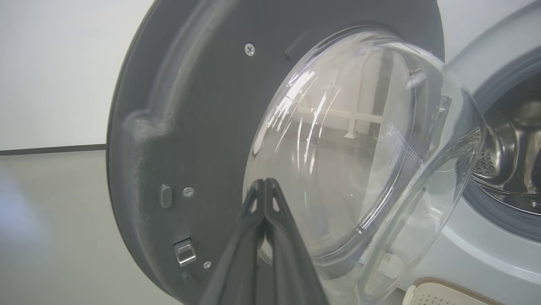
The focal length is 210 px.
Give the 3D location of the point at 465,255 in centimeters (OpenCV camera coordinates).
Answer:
(40.7, 22.3, 41.0)

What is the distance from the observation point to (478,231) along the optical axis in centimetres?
38.3

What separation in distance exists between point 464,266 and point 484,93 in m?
0.359

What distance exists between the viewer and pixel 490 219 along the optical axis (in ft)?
1.214

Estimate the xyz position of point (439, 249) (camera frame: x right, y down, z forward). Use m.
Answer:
(0.376, 0.224, 0.445)

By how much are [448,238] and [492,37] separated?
1.254ft

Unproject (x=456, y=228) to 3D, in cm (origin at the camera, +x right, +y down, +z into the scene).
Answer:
(38.0, 16.5, 40.7)

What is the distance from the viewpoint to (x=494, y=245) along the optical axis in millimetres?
368

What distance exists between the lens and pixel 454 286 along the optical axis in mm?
429

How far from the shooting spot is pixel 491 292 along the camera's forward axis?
1.256 ft

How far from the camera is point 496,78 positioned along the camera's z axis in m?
0.300

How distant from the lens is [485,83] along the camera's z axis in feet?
1.021

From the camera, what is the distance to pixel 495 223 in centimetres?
36.7

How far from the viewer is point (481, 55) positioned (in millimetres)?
299
